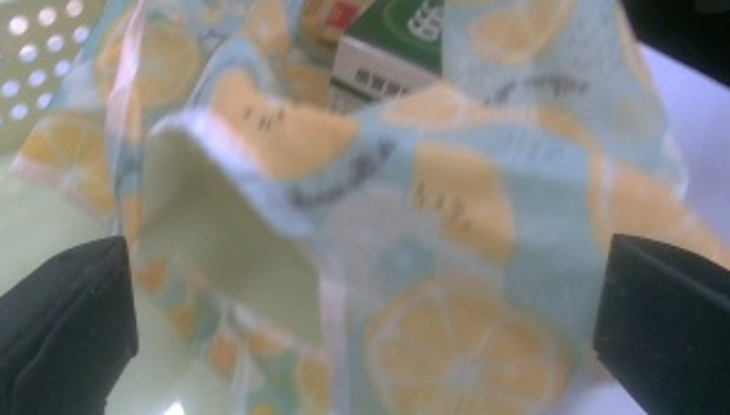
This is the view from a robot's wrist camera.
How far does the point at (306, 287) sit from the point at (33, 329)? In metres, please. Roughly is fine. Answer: 0.22
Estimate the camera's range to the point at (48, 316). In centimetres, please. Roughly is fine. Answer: 6
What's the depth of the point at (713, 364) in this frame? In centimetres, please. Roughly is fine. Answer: 7
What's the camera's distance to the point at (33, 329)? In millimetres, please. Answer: 60
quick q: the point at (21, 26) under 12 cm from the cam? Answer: no
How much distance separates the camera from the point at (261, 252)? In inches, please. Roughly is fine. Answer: 11
